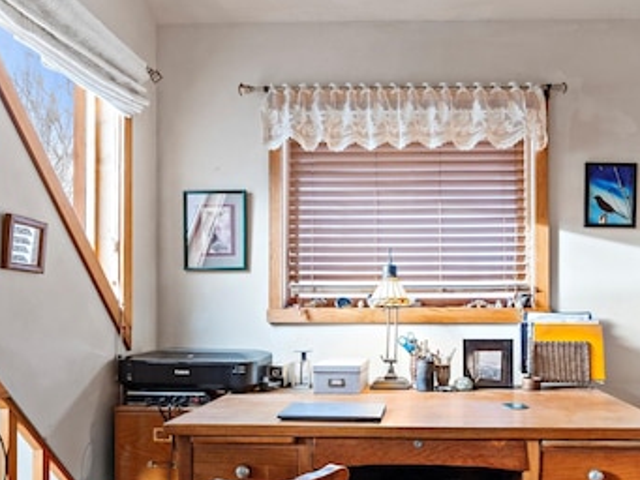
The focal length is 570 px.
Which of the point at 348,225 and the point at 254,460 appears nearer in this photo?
the point at 254,460

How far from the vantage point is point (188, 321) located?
111 inches

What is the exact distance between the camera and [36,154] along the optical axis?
2054mm

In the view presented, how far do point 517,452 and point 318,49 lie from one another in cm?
204

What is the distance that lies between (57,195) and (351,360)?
123cm

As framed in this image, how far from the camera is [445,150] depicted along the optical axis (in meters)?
2.72

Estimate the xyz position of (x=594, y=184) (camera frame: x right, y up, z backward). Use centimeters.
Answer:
(127, 26, -255)

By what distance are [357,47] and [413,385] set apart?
5.23ft

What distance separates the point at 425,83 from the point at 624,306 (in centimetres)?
140

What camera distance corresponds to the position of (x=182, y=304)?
283 centimetres

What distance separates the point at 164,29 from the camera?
2966 mm

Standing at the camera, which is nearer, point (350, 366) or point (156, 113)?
point (350, 366)

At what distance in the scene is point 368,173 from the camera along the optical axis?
2.78 meters

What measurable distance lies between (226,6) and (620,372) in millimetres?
2474

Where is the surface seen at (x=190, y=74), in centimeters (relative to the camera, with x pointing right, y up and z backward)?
(-59, 77, -294)

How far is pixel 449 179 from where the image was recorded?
271 centimetres

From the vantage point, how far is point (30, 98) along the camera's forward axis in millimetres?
2267

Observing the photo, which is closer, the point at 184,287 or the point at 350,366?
the point at 350,366

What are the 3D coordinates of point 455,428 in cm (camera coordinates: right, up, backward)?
(41, -58, -167)

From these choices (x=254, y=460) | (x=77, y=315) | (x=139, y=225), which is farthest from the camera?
(x=139, y=225)

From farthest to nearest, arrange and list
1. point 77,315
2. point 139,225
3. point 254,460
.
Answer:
point 139,225
point 77,315
point 254,460

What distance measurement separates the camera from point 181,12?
2.90 metres

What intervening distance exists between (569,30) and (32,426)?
2.72 meters
